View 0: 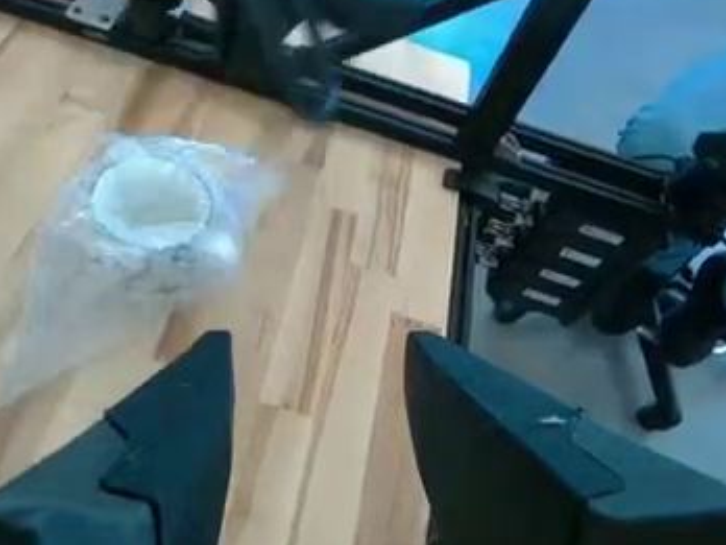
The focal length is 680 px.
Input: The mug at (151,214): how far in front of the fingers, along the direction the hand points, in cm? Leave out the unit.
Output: 36.6
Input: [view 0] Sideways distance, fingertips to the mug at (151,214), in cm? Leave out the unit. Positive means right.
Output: -9.1
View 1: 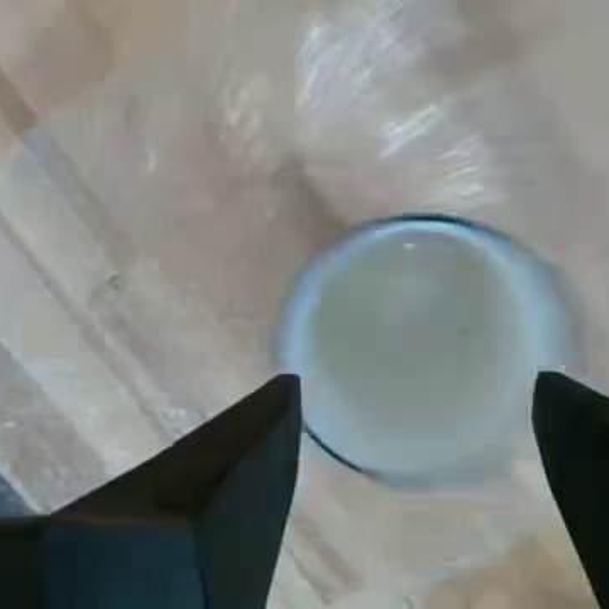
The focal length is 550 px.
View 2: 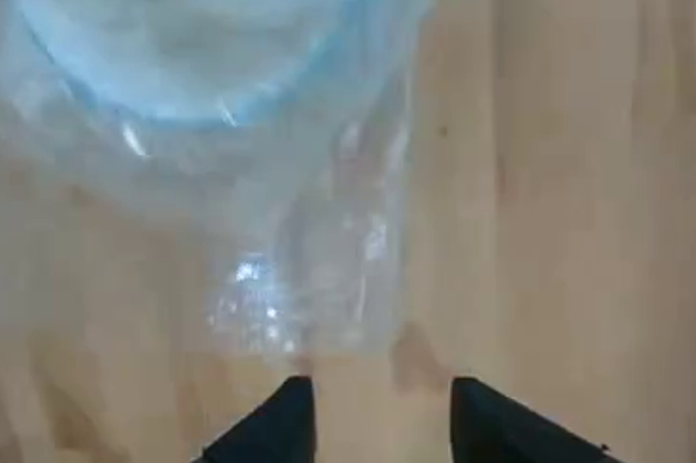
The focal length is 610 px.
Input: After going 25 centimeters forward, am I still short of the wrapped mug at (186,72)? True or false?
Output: false
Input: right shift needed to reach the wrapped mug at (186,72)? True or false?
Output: false
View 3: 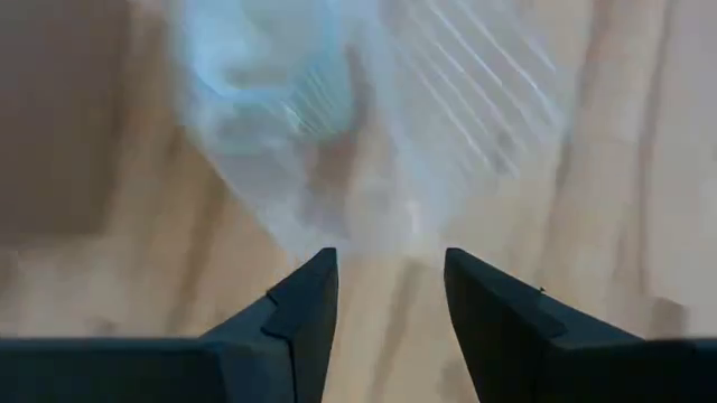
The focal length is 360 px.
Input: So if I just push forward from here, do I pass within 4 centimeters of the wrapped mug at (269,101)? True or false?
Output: false
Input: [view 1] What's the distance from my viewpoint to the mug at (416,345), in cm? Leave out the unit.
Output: 27.7
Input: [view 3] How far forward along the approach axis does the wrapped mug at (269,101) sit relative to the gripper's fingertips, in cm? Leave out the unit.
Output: 22.9
